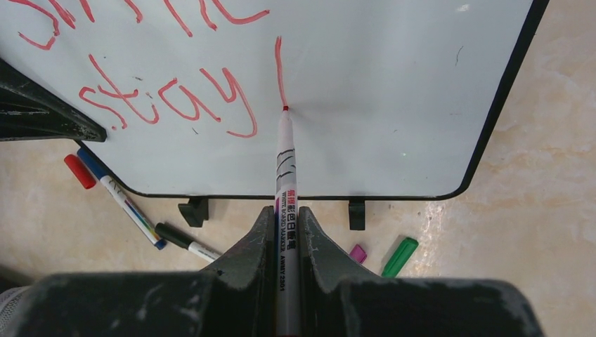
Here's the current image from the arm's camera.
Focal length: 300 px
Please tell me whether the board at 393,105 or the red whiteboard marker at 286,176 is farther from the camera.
the board

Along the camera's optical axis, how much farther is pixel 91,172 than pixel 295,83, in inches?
6.7 inches

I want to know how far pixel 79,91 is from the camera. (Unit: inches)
7.6 inches

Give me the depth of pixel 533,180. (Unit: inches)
9.5 inches

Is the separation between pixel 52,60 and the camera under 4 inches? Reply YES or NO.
NO

